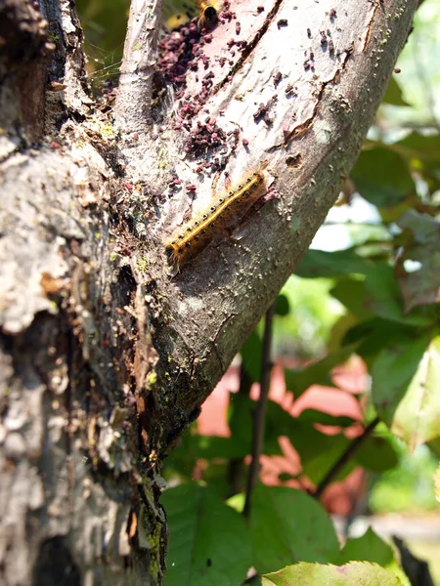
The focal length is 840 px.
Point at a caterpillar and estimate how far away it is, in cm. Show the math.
Pixel: (215, 221)
Edges: (170, 260), (263, 179)
Apparent size = √((263 − 170)² + (260 − 179)²) = 123 px
Actual size ≈ 5.2 cm
Depth = focal length × actual size ÷ apparent size = 840 × 5.2 ÷ 123 = 35.5 cm
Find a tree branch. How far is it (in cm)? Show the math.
Pixel: (345, 458)
Edges: (314, 496), (377, 417)
Apparent size = √((377 − 314)² + (496 − 417)²) = 101 px
Actual size ≈ 6.3 cm
Depth = focal length × actual size ÷ apparent size = 840 × 6.3 ÷ 101 = 52.4 cm
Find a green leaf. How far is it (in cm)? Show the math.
Pixel: (332, 575)
Edges: (263, 576), (395, 575)
Apparent size = √((395 − 263)² + (576 − 575)²) = 132 px
Actual size ≈ 5.5 cm
Depth = focal length × actual size ÷ apparent size = 840 × 5.5 ÷ 132 = 35.0 cm
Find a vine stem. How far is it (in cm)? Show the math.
Pixel: (260, 408)
Edges: (248, 516), (274, 303)
Apparent size = √((274 − 248)² + (516 − 303)²) = 215 px
Actual size ≈ 12.5 cm
Depth = focal length × actual size ÷ apparent size = 840 × 12.5 ÷ 215 = 48.8 cm
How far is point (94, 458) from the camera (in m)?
0.31
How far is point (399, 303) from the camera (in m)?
0.48
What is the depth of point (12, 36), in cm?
31.2
